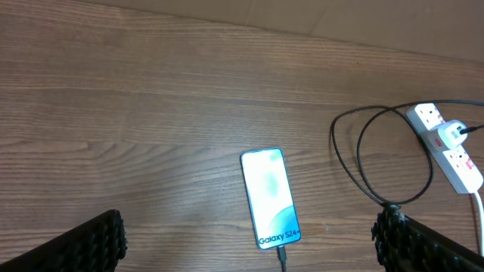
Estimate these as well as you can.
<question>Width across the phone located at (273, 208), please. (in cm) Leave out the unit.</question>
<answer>7.4</answer>
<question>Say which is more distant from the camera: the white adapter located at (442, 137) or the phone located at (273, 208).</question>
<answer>white adapter</answer>
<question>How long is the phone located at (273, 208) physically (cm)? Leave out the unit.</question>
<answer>15.7</answer>
